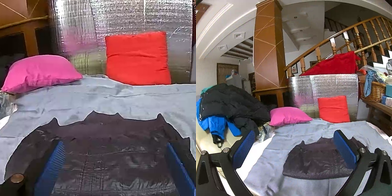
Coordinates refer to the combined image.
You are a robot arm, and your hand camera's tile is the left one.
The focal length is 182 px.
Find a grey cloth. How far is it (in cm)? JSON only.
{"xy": [127, 98], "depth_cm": 87.2}
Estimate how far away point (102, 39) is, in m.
1.268
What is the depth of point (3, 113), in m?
0.823
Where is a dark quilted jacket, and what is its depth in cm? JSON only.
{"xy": [109, 156], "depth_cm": 46.4}
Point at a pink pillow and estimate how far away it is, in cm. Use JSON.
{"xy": [39, 73], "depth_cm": 82.4}
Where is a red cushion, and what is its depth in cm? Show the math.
Position in the image: (137, 58)
Opposite edges: (106, 60), (167, 57)
Span in pixels = √((167 − 106)² + (60 − 57)²) = 61 px
Physical span ≈ 40.6 cm
Distance from the camera = focal length × physical span / span in pixels = 182 × 40.6 / 61 = 121.1 cm
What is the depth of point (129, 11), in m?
1.150
